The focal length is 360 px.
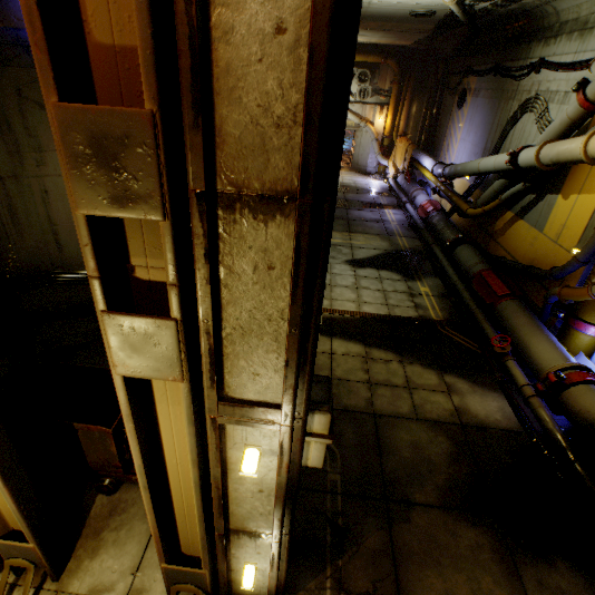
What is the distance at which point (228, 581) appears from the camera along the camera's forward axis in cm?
376

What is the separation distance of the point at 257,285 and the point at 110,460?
152 inches

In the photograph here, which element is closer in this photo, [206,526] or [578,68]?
[206,526]

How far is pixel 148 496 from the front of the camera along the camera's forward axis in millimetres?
2918

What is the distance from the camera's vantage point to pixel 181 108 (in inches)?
58.8

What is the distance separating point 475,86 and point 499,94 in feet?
8.59

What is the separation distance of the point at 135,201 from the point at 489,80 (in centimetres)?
1592

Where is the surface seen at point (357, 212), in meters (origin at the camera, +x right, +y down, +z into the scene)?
(2.71, -3.92, 16.29)

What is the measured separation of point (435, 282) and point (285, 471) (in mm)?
9427

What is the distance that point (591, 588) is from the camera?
4402 millimetres

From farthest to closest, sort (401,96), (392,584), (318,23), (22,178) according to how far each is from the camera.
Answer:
(401,96) > (22,178) > (392,584) > (318,23)

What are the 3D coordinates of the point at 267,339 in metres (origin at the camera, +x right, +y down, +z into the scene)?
(-0.18, 0.24, 2.09)

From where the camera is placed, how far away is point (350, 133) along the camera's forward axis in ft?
135

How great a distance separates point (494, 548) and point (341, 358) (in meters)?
3.81

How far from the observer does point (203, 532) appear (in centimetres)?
314

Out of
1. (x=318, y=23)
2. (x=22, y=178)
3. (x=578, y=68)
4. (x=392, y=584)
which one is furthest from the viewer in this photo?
(x=578, y=68)

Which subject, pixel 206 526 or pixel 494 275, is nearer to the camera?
pixel 206 526

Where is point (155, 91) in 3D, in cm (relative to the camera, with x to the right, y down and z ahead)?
(-57, -82, 139)

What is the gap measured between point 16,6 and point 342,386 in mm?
7826

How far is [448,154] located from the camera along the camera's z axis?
659 inches

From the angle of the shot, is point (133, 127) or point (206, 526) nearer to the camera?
point (133, 127)

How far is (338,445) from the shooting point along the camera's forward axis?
5.77 metres

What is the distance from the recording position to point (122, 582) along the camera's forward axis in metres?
4.03
